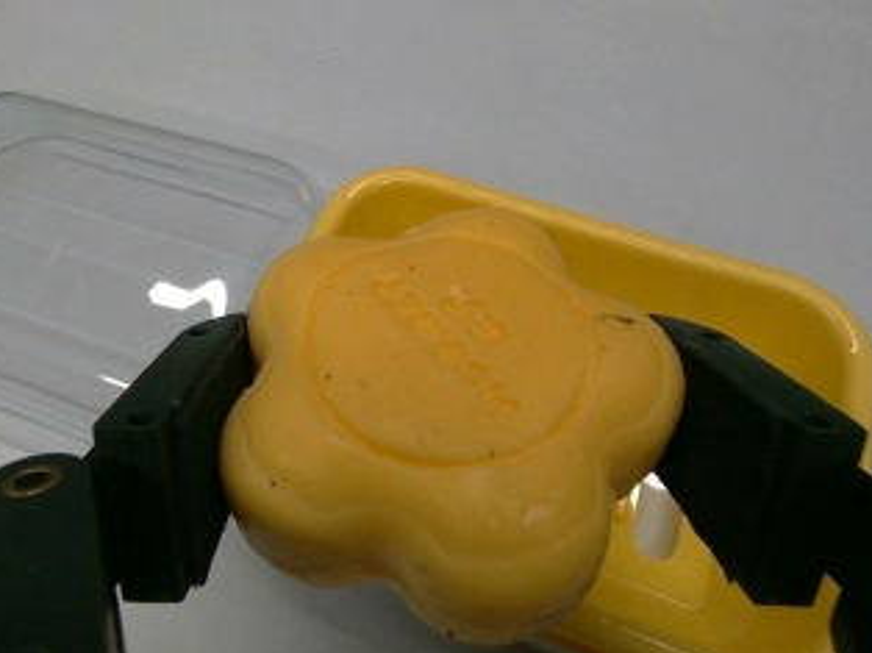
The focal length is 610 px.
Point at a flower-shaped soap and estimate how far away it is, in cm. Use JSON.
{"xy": [454, 418], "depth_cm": 6.8}
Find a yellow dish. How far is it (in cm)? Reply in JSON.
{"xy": [662, 604], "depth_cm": 13.1}
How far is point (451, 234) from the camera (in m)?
0.09
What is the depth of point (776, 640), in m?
0.11
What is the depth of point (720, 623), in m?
0.13
